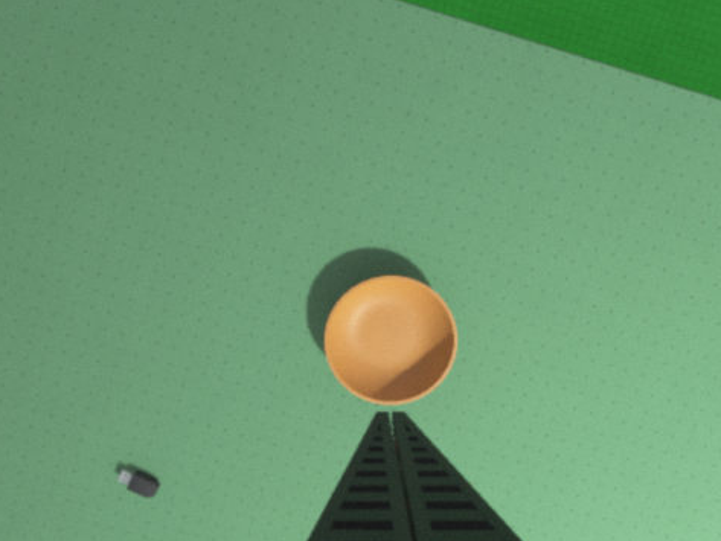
### Range to the USB stick near 139,482 in mm?
about 432 mm

### Range to the surface at 276,144 in mm?
about 396 mm

### Range to the bowl near 390,340 in mm?
about 418 mm

